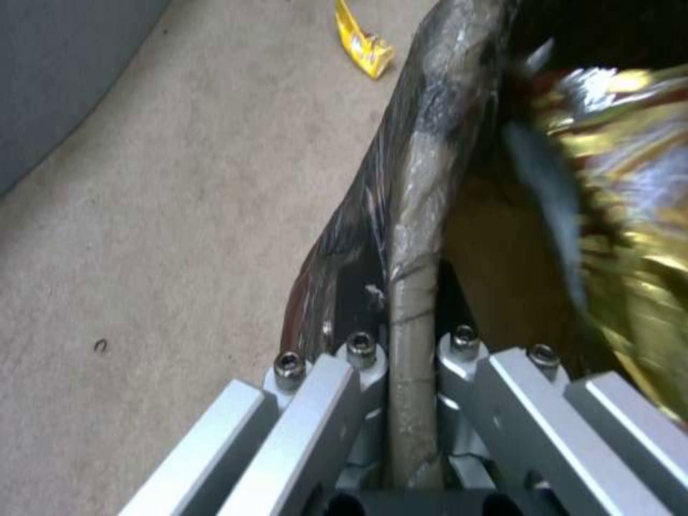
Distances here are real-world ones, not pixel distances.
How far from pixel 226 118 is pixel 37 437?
45.2 centimetres

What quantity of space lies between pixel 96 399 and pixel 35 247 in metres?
0.230

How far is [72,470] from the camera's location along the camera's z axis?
0.366 meters

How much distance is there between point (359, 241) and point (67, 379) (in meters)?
0.439

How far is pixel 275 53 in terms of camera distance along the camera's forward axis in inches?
29.67

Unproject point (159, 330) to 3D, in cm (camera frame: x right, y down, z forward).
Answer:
(-23.0, 6.5, 43.3)

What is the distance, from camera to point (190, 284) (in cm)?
46.6

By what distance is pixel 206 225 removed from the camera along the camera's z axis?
1.709 ft

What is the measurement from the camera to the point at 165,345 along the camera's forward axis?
0.424 metres

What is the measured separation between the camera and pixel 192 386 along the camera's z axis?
0.403m

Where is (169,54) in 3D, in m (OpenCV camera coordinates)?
(-0.381, -0.338, 0.758)

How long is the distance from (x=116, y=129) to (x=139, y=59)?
0.620 feet

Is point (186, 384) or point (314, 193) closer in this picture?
point (186, 384)

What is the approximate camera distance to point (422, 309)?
0.092 m

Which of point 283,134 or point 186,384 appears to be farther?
point 283,134

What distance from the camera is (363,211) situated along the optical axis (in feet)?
0.481

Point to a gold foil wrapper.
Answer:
[631,216]

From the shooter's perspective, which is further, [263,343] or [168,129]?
[168,129]
